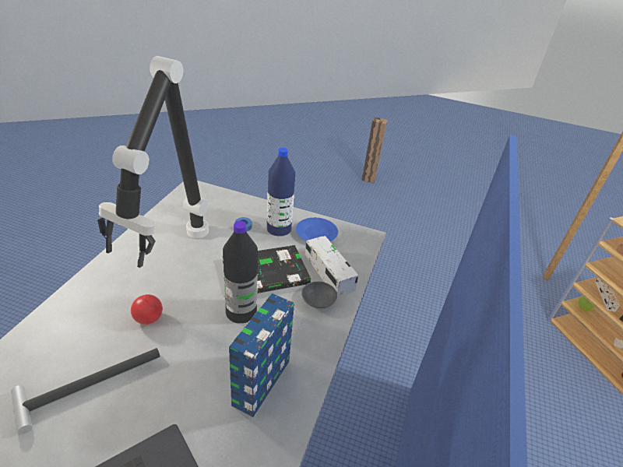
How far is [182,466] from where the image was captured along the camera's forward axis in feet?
3.043

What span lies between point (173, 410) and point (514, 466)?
75.6cm

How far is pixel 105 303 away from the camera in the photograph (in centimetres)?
126.3

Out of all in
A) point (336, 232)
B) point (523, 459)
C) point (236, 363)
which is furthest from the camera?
point (336, 232)

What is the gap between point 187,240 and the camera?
150.4 centimetres

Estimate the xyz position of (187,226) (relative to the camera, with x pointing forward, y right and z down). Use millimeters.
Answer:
(1512, -416, -25)

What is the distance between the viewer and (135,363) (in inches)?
43.23

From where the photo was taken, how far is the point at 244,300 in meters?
1.196

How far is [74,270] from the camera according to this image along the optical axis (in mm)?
2511

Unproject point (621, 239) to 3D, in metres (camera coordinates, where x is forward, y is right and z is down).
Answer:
(2.202, 1.515, 0.029)

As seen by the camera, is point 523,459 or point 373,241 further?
point 373,241

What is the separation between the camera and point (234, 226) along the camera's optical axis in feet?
3.561

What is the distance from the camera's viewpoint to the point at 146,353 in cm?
111.7

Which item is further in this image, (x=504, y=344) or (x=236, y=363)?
(x=236, y=363)

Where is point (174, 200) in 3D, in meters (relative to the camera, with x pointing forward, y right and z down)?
(1.679, -0.512, -0.123)

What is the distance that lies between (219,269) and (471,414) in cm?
86.0

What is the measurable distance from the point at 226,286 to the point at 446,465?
655 mm

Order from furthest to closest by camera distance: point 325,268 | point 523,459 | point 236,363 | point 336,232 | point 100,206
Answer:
point 336,232 → point 325,268 → point 100,206 → point 236,363 → point 523,459

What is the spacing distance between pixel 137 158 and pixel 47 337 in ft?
1.746

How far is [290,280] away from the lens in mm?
1367

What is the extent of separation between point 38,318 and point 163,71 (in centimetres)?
73.2

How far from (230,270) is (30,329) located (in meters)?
0.551
